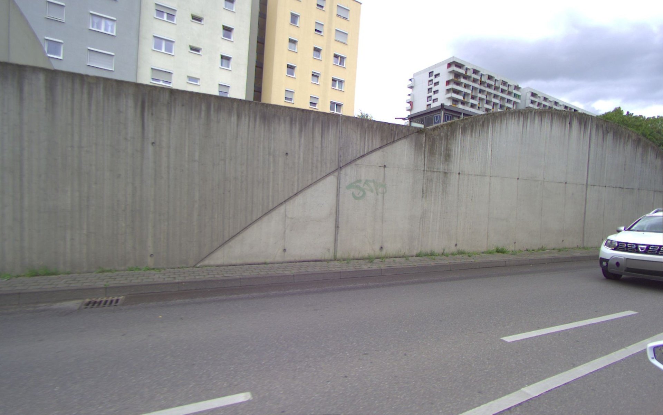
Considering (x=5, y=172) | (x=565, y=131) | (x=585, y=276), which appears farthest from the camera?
(x=565, y=131)

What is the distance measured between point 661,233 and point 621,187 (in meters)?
8.07

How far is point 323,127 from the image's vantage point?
7650 mm

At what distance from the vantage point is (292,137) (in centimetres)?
738

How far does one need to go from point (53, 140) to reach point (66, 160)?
0.35m

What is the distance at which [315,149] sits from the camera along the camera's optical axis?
759 cm

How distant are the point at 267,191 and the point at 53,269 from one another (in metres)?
3.82

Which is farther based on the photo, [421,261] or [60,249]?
[421,261]

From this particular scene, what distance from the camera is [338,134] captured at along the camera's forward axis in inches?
310

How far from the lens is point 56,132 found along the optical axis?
5582 millimetres

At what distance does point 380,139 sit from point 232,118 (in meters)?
3.55

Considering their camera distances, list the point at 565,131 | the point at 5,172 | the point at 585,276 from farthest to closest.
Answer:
the point at 565,131
the point at 585,276
the point at 5,172

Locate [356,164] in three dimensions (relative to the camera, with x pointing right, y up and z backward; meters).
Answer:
(0.53, 1.05, -8.07)

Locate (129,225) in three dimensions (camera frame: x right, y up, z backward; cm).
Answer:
(-367, -26, -611)

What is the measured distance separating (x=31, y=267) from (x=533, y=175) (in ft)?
42.5

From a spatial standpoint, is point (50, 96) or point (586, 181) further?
point (586, 181)

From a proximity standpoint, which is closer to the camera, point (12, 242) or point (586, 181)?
point (12, 242)

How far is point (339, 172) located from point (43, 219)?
5516 mm

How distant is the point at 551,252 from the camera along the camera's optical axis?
1022cm

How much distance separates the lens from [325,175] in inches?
305

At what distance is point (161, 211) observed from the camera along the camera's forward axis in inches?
248

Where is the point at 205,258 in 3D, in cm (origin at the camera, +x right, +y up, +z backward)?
(-252, -92, -668)

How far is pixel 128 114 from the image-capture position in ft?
19.7
